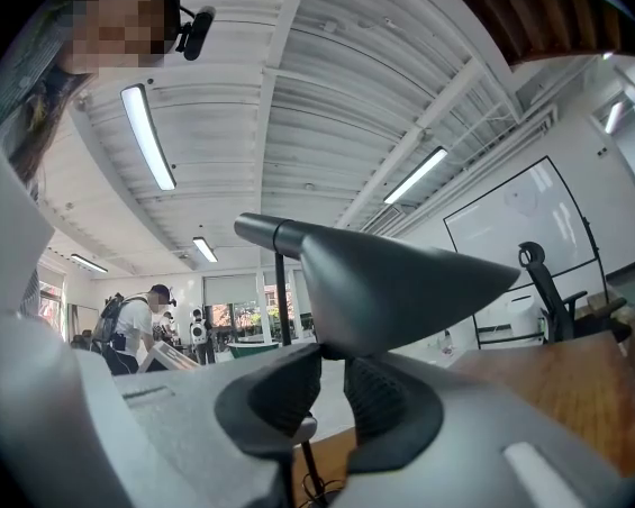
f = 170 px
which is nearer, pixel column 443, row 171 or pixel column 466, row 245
Pixel column 466, row 245.
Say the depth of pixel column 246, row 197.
Roughly 2.55m.
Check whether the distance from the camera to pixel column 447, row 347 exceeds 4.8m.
No.
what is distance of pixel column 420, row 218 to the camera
Roughly 3.27m.
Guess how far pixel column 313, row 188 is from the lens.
Roughly 2.59m.
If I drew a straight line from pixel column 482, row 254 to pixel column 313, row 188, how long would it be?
Roughly 2.38m.
